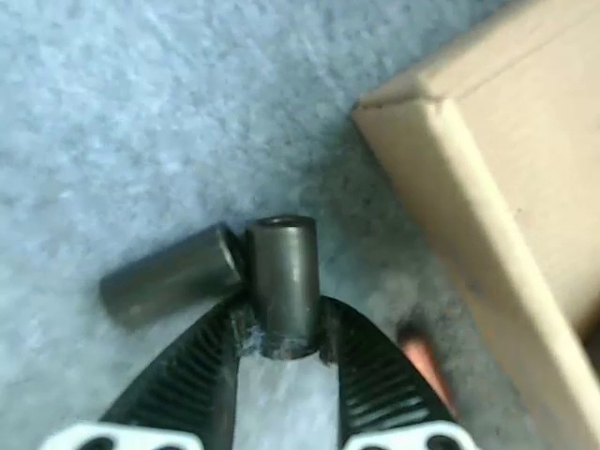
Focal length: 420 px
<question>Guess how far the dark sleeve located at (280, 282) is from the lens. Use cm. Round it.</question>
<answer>10 centimeters</answer>
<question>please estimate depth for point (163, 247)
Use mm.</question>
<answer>116 millimeters</answer>
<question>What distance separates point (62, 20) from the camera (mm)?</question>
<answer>101 millimeters</answer>
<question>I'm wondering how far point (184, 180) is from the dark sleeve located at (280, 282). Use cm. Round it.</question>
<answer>4 centimeters</answer>
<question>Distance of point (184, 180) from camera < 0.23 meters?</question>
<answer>Yes</answer>
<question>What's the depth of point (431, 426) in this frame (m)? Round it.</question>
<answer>0.08 meters</answer>
